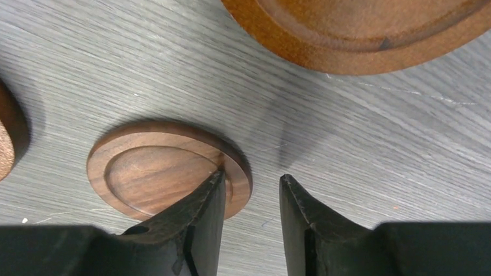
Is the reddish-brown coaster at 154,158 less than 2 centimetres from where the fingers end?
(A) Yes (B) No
(B) No
